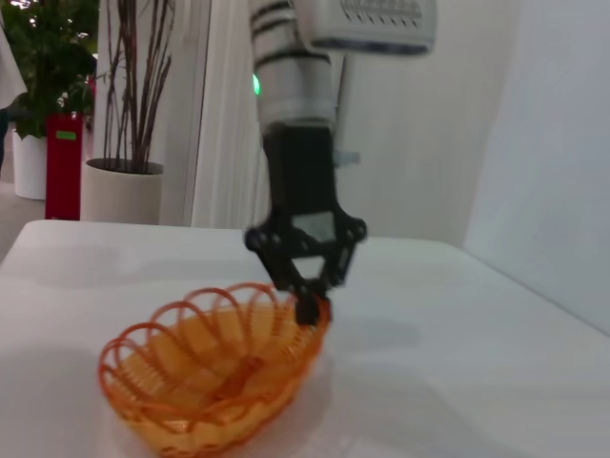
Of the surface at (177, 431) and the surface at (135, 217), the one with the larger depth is the surface at (135, 217).
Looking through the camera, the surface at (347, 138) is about 169.8 centimeters away.
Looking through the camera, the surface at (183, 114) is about 202.5 centimeters away.
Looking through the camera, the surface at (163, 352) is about 39.0 centimeters away.
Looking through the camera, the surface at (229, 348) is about 40.9 centimeters away.
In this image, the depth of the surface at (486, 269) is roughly 80.3 centimeters.
